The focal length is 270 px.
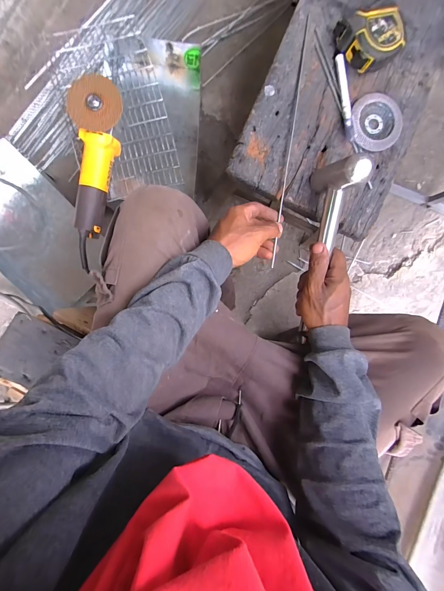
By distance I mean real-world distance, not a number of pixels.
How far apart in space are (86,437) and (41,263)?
1.913ft

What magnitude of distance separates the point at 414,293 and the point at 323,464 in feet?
2.495

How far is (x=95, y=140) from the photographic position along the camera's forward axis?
0.540m

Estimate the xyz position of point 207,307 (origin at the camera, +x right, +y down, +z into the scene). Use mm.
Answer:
(-19, 16, 360)

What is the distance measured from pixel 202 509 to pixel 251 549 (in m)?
0.049

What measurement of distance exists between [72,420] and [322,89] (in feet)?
1.750

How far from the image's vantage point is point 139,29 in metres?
0.763

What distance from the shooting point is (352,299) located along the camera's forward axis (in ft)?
2.802

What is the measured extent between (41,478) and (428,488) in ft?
2.525

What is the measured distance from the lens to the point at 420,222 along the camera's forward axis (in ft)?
2.792

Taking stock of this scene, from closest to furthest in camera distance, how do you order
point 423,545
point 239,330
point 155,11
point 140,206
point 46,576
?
1. point 46,576
2. point 140,206
3. point 239,330
4. point 423,545
5. point 155,11

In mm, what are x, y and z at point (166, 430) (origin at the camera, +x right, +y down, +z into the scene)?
(-69, 167, 338)

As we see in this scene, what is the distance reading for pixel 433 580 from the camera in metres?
0.565

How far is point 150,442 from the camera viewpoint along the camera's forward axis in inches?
13.27

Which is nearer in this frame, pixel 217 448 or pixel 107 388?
pixel 107 388

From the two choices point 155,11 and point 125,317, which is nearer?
point 125,317

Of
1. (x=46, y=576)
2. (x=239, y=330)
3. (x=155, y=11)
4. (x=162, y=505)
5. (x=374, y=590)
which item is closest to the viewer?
(x=46, y=576)

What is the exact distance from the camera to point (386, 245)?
33.51 inches

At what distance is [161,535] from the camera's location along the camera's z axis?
6.44 inches

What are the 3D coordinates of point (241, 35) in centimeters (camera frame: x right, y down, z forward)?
(5.5, -73.8, 77.8)

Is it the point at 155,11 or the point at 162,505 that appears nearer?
the point at 162,505

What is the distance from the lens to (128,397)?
11.29 inches

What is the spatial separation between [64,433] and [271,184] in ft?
1.300
